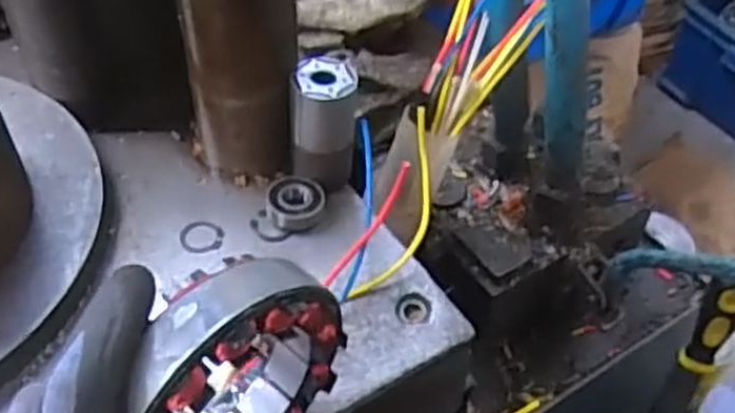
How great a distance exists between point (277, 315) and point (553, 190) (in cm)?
31.0

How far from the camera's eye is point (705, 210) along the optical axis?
1.090 meters

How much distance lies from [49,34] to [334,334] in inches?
10.23

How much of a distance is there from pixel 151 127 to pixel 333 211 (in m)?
0.132

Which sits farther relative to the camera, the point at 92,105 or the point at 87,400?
the point at 92,105

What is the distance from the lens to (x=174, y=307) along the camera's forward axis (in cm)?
30.5

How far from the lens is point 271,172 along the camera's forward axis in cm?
51.1

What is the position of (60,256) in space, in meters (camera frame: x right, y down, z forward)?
(-0.166, 0.027, 0.444)

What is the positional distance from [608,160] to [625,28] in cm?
41.8

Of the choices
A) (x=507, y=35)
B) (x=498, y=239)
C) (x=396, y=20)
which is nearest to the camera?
(x=507, y=35)

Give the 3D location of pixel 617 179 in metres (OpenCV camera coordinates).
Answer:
(0.189, -0.021, 0.634)

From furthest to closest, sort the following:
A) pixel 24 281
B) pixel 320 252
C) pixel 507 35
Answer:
pixel 507 35 → pixel 320 252 → pixel 24 281

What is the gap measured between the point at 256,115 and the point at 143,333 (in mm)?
202

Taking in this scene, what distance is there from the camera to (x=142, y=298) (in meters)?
0.304

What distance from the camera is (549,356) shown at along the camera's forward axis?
0.654m

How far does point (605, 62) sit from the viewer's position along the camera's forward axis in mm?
1018

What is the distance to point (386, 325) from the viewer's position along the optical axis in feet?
1.455

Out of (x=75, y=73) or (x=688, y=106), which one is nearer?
(x=75, y=73)

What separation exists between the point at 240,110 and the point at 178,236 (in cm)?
8.2

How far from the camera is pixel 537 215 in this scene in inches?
23.69

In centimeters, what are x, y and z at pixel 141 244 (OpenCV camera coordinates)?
(-13.0, 2.2, 47.2)

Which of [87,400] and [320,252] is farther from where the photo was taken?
[320,252]

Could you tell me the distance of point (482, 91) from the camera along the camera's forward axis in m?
0.545
